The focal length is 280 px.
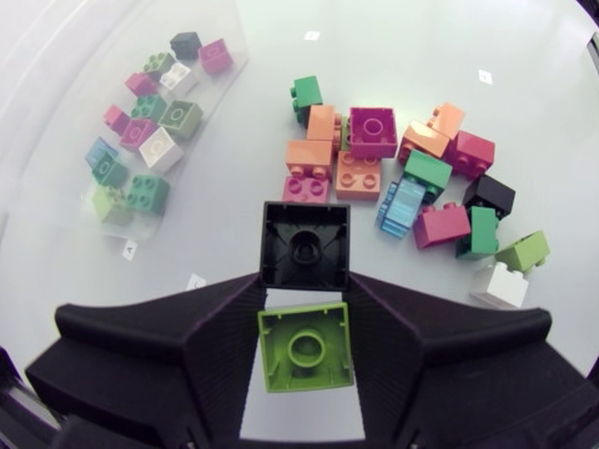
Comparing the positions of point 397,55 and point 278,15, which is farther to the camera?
point 278,15

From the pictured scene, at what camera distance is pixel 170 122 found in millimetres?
202

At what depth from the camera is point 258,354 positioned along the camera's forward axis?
0.193 metres

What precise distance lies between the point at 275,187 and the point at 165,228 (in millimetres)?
107

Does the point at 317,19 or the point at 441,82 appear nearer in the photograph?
the point at 441,82

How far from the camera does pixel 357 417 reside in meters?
0.170

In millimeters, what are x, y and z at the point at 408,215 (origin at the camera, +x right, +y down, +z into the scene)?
(69, -5, 170)

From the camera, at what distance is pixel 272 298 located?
0.667 ft

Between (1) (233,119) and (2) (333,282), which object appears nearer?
(2) (333,282)

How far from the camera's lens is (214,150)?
245 mm

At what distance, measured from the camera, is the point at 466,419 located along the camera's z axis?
3.3cm

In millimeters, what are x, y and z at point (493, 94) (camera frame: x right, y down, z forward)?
(194, -126, 211)

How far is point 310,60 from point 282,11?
0.113 meters

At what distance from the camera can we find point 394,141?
0.571ft

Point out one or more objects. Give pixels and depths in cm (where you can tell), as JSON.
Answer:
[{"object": "black brick", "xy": [305, 243], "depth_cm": 11.0}, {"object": "container", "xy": [34, 137]}, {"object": "lime green brick", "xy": [305, 347], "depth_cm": 9.6}]

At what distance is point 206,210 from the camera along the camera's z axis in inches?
9.09

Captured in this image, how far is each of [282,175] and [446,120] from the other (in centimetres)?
13.7

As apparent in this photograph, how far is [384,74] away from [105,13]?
577 millimetres
